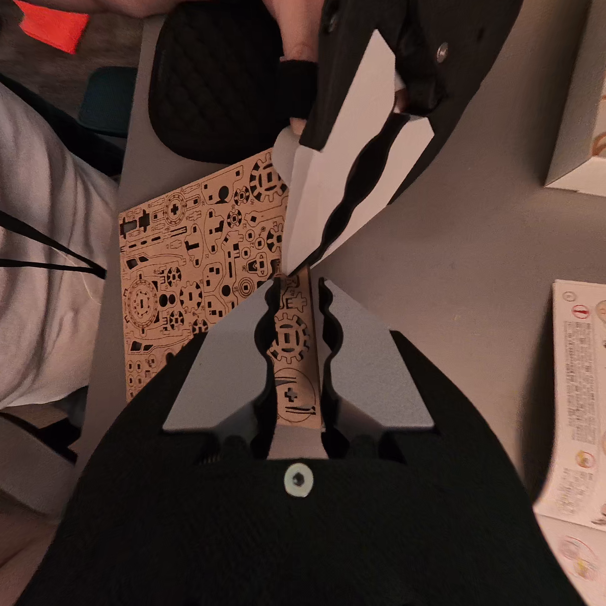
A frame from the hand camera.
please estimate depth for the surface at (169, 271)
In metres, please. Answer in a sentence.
The estimated depth of the surface at (169, 271) from the camera is 0.190 m.
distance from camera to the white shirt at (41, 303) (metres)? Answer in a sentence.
The range from the camera to the white shirt at (41, 303) is 0.246 m.
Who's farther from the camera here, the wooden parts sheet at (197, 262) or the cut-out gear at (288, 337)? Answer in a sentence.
Of the pair the wooden parts sheet at (197, 262) and the cut-out gear at (288, 337), the one farther out is the wooden parts sheet.
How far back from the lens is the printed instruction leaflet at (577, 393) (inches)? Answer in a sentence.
In this image, the depth of the printed instruction leaflet at (577, 393) is roughly 5.9 in.
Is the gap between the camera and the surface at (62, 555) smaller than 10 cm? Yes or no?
Yes
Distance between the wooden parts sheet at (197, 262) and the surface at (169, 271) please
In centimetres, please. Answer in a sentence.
A string stretched from the wooden parts sheet at (197, 262) to the surface at (169, 271) would measure 2.8 cm.
